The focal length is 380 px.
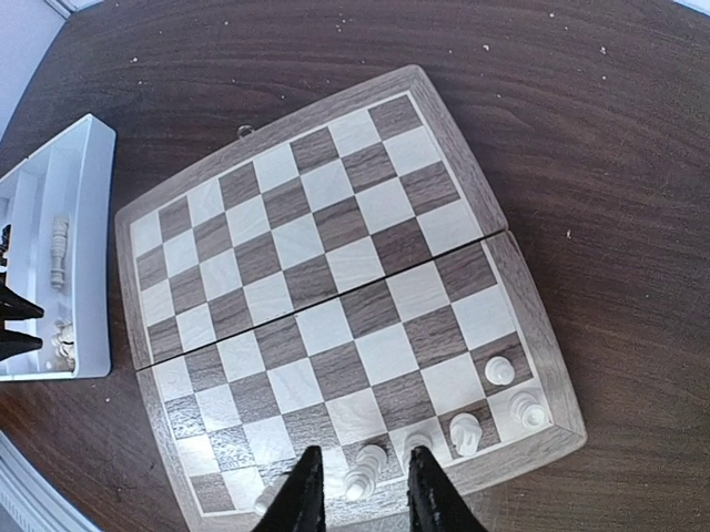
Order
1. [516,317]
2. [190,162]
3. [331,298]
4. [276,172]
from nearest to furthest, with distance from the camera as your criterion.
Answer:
[516,317] < [331,298] < [276,172] < [190,162]

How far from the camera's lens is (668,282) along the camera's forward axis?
8.25 inches

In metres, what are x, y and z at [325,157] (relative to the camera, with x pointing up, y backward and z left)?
(0.072, -0.253, 0.024)

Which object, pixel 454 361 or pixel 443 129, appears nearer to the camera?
pixel 454 361

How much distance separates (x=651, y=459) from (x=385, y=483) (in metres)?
0.19

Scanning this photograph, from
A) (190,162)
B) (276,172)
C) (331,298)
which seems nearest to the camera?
(331,298)

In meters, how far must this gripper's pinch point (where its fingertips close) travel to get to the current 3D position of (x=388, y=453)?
0.13

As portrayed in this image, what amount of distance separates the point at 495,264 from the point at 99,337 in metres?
0.33

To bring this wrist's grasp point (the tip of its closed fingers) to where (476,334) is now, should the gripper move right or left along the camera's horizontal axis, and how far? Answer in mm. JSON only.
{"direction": "right", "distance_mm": 66}

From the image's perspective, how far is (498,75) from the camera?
26.7cm

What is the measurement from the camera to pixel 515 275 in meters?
0.21

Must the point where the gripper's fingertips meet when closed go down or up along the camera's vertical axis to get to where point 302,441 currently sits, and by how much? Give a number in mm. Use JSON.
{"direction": "down", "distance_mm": 57}

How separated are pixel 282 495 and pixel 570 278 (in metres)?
0.23

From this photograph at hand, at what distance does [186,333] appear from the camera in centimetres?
24.7

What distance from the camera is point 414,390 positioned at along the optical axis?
0.688 feet

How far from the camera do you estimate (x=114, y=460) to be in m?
0.27

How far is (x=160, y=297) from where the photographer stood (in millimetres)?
258

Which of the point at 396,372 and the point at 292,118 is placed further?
the point at 292,118

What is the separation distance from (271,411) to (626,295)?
0.25 meters

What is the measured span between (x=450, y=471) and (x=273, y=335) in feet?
0.46

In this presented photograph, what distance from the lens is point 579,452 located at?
0.20 m

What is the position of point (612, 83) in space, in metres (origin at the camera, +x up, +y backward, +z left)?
(0.153, -0.246, -0.215)

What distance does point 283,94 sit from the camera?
0.30m

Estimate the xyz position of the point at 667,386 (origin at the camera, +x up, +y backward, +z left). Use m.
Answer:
(-0.087, -0.195, -0.217)

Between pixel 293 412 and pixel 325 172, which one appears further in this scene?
pixel 325 172

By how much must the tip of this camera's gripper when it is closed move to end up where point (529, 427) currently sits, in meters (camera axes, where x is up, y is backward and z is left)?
(-0.035, -0.085, -0.090)

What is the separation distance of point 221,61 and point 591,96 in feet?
1.15
